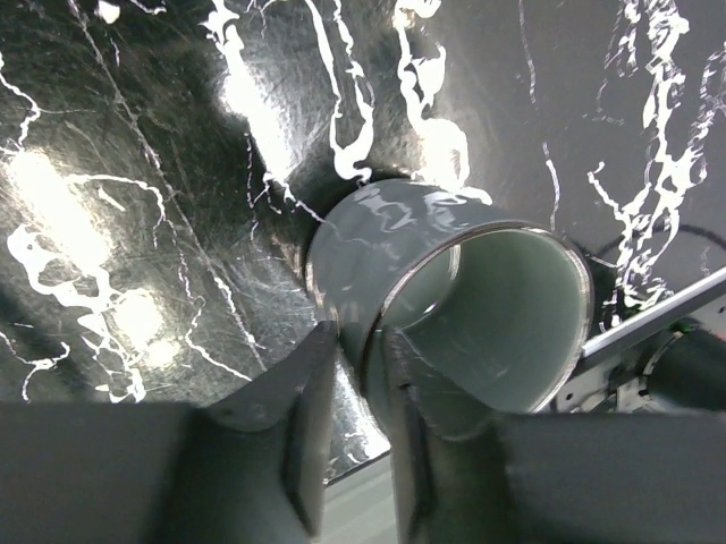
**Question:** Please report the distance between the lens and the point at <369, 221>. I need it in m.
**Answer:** 0.170 metres

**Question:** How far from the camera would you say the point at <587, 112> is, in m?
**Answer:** 0.230 metres

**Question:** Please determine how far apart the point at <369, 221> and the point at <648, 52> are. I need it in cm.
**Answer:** 18.4 centimetres

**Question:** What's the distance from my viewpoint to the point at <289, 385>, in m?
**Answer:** 0.088 metres

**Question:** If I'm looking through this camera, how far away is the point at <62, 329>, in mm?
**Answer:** 182 millimetres

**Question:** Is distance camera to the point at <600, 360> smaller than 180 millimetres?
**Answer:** no

